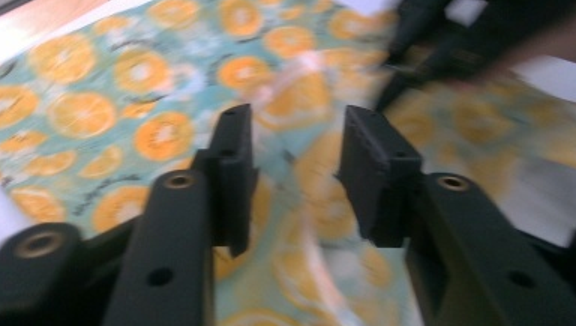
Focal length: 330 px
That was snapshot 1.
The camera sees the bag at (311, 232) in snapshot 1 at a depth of 0.209 meters.
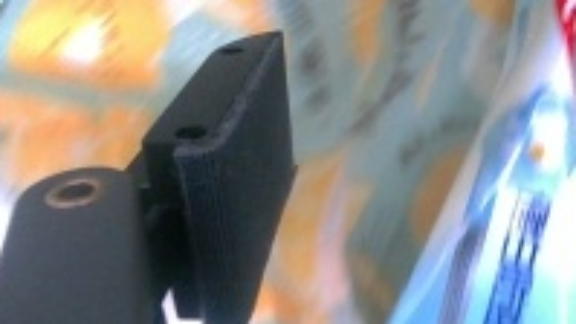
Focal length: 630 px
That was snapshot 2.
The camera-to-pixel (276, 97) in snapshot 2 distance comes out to 0.109 meters.
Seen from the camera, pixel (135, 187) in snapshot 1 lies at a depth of 0.221 meters.
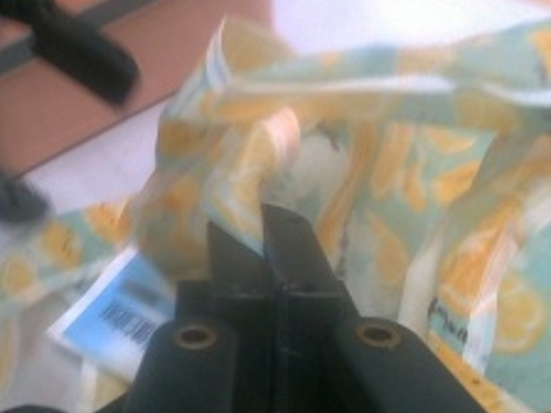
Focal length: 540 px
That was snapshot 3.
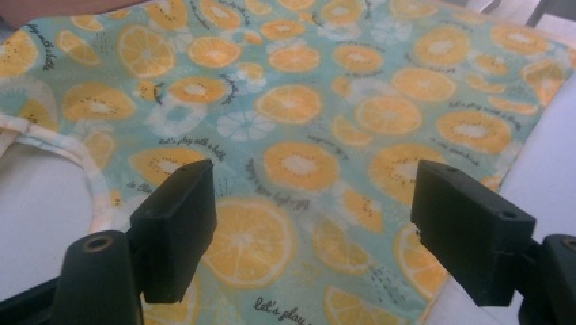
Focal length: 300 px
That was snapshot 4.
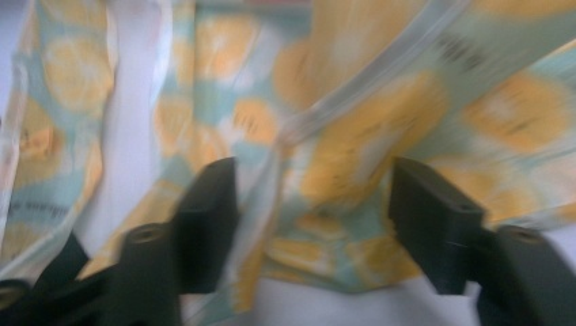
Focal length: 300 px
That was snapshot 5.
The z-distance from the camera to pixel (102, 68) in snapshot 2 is 0.242 meters.
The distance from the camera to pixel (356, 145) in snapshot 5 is 0.092 meters.
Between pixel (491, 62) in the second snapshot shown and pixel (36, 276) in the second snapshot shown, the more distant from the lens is pixel (491, 62) in the second snapshot shown.
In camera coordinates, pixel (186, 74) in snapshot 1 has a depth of 0.290 meters.
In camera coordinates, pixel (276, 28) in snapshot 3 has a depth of 0.410 meters.
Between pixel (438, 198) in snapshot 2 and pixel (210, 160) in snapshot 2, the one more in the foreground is pixel (210, 160) in snapshot 2.
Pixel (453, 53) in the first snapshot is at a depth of 0.163 meters.
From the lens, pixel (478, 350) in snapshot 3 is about 0.206 meters away.
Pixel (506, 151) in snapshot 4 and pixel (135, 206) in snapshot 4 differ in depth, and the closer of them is pixel (135, 206) in snapshot 4.
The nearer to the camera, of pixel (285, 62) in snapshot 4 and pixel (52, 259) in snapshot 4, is pixel (52, 259) in snapshot 4.
